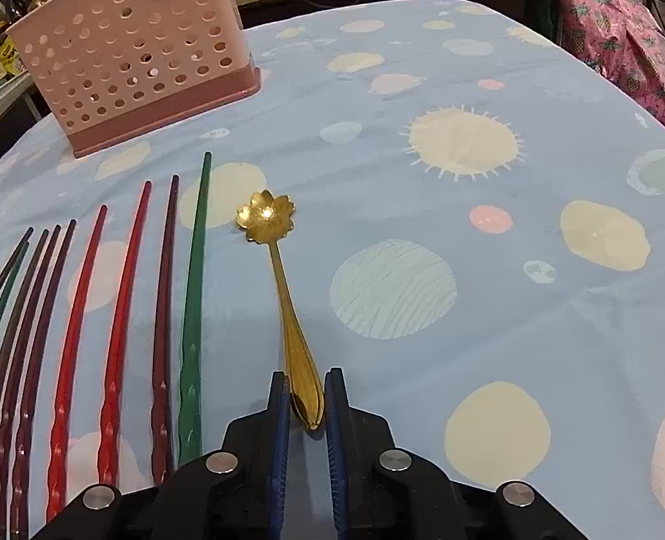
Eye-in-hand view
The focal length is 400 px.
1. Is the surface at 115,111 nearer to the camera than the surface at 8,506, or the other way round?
the surface at 8,506
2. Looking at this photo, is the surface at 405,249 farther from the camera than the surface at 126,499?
yes
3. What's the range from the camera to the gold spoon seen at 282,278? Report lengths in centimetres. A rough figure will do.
17 cm
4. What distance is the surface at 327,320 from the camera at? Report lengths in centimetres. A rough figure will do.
15 cm
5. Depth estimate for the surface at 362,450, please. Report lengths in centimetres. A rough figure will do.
9 cm
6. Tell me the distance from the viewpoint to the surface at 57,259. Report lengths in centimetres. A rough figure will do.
21 cm
